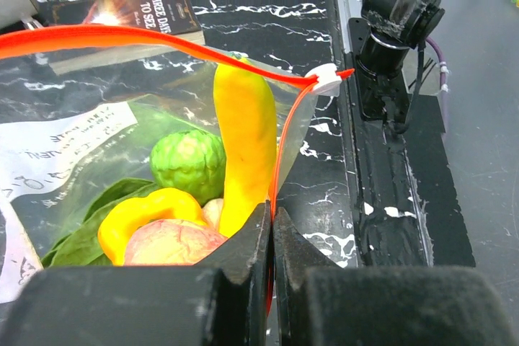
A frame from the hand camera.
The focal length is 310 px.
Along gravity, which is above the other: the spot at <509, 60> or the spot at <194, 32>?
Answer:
the spot at <194, 32>
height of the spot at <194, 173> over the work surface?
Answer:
approx. 0.100m
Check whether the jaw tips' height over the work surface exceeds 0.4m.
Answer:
no
